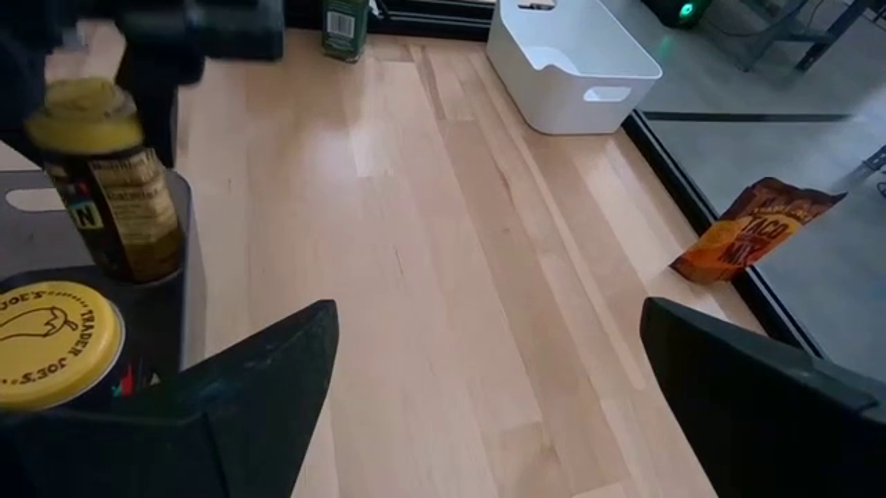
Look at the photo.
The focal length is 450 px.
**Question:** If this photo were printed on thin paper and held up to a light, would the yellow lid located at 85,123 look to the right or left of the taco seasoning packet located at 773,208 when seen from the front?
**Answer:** Left

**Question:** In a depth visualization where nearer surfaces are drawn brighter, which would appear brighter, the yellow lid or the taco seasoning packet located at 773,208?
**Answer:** The yellow lid

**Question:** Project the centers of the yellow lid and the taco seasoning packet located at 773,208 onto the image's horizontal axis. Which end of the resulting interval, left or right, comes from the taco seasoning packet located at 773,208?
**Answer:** Right

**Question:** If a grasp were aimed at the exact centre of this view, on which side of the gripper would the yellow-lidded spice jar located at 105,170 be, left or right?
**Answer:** Left

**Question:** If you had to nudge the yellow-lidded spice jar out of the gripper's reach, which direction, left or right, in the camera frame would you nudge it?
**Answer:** Left

